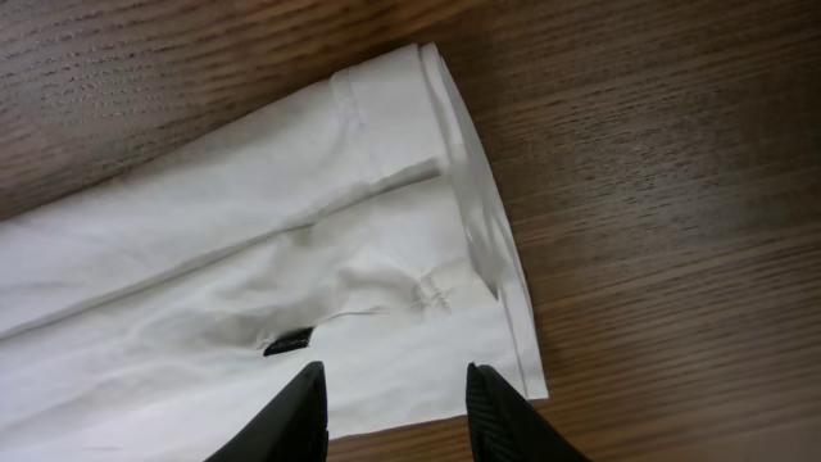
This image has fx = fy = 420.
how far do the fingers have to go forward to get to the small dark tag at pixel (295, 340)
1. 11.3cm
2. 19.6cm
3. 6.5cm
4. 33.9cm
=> 3
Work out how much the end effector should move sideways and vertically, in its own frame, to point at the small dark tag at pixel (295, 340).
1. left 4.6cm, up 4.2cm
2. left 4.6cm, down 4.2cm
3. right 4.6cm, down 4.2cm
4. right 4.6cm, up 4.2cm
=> 2
